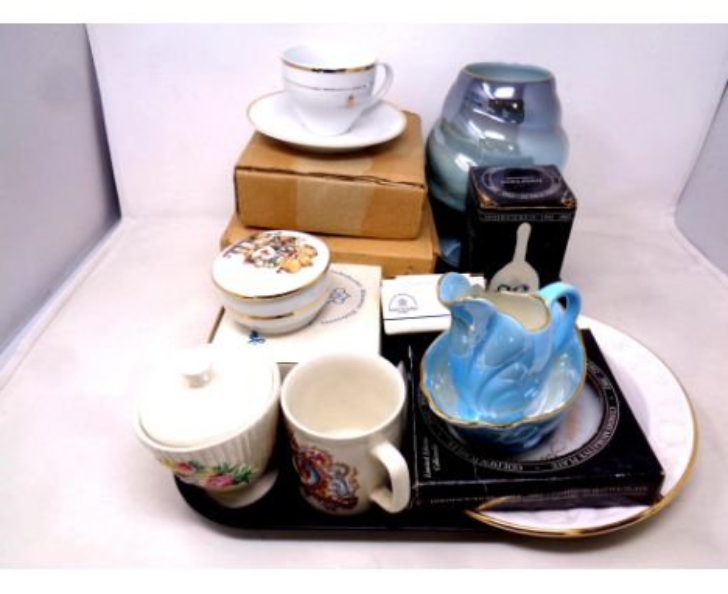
How far apart, point to point, are the small ceramic dish seen at (531, 417) and the cardboard box seen at (545, 470)? [cm] Number only.
3.6
Compute the depth of the white plate seen at (655, 425) in camera coordinates. [cm] Number only.
60.6
Please estimate how far the white plate seen at (655, 425) lies from the glazed ceramic vase seen at (490, 136). [cm] Number only.
29.0
Compare the cardboard box seen at (545, 470) with pixel (297, 322): which one is closer to the camera?
cardboard box seen at (545, 470)
Guess how far pixel (702, 30) is from the lens. [cm] Number only.
81.7
How far into the scene is the small ceramic dish seen at (531, 417), counting from the camera? [cm] Number only.
55.2
I'd like the distance from the camera to the glazed ceramic vase. [cm] Number only.
75.2
